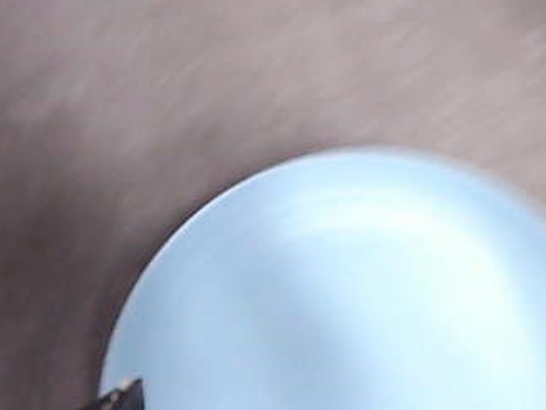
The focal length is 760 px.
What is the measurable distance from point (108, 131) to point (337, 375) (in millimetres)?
142

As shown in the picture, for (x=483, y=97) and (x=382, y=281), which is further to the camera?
(x=483, y=97)

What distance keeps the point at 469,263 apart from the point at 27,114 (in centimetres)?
19.6

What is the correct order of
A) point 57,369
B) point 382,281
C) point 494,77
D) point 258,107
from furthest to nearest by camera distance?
point 494,77, point 258,107, point 382,281, point 57,369

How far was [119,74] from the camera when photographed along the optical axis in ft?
1.141

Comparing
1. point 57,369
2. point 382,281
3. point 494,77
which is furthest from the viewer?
point 494,77

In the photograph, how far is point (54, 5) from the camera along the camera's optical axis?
35.9 cm

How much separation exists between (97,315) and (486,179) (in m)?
0.180

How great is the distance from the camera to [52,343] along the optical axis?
0.292 metres

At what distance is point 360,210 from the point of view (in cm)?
32.1

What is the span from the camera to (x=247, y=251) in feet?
1.008

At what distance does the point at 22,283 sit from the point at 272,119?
0.126 meters

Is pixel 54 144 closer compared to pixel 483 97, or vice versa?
pixel 54 144

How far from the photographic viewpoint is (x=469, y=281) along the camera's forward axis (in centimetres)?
31.4

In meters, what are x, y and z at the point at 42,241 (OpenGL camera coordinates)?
(-0.089, -0.015, -0.309)

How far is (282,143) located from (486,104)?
10.4 centimetres

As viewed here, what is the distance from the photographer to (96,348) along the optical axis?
29.2cm

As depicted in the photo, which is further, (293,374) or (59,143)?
(59,143)

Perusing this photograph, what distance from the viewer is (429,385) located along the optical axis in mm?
294

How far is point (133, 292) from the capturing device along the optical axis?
0.279 metres

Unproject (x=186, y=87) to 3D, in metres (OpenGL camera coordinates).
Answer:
(-0.038, 0.052, -0.349)

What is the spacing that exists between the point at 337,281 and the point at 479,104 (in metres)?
0.123

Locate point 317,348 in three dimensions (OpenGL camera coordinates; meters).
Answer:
(0.017, -0.057, -0.296)
